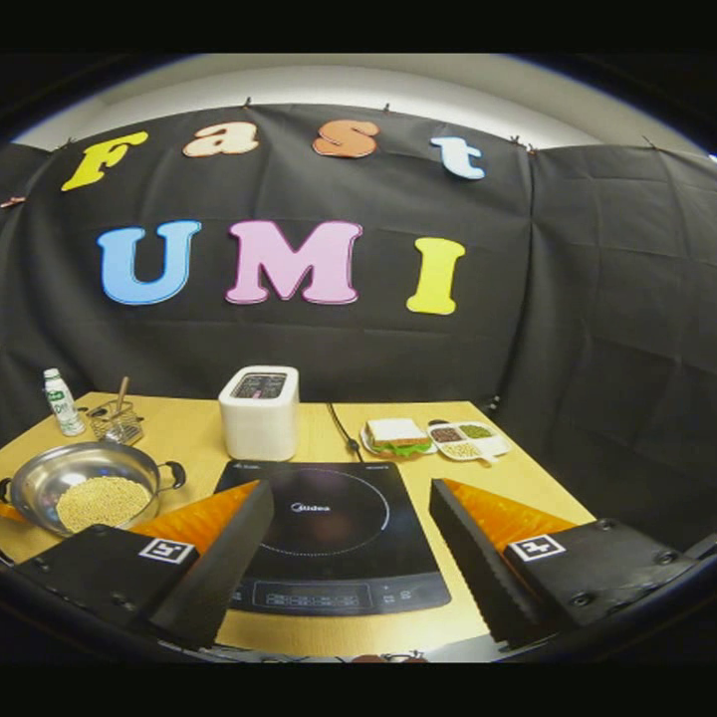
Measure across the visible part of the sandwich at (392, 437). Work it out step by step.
True span ≈ 11.6 cm
Opposite edges: (365, 437), (429, 437)
Span in the image = 429 − 365 = 64 px
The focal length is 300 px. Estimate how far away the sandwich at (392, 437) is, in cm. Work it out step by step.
Distance from the camera = focal length × true span / span in the image = 300 × 11.6 / 64 = 54.4 cm
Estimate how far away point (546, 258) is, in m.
0.737
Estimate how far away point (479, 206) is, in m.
0.709
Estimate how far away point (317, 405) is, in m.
0.776
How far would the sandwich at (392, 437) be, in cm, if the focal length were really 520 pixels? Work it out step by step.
Distance from the camera = focal length × true span / span in the image = 520 × 11.6 / 64 = 94.2 cm
